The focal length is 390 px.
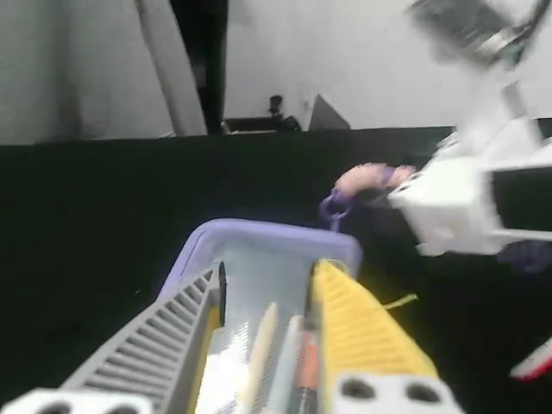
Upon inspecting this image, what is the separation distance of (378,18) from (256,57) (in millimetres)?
644

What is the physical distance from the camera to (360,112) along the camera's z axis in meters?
1.34

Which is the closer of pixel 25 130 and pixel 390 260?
pixel 390 260

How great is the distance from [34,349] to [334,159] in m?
0.37

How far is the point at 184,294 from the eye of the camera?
0.11 m

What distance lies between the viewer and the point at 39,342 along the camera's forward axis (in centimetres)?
27.1

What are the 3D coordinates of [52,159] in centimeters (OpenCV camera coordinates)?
(-24.1, -4.7, 44.2)

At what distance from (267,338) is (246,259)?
0.258 feet

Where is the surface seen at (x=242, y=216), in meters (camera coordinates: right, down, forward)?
(-0.024, 0.015, 0.396)

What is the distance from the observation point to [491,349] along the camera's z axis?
302 mm

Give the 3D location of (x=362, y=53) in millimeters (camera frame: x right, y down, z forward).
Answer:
(303, -465, 1238)

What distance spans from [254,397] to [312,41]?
1408 mm

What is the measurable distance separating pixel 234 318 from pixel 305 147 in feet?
0.93

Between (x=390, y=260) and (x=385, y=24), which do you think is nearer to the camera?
(x=390, y=260)

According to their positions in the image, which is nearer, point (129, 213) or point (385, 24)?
point (129, 213)

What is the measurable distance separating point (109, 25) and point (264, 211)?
0.966ft

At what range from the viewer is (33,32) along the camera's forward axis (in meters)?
0.43

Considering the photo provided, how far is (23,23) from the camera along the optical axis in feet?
1.40

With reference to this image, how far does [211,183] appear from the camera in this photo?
0.44m

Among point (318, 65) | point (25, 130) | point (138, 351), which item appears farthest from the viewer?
point (318, 65)

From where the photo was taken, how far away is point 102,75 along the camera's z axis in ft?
1.63

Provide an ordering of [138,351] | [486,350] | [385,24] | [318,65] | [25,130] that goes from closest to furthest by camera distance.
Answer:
[138,351] < [486,350] < [25,130] < [385,24] < [318,65]

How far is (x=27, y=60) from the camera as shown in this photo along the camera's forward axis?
0.45 meters
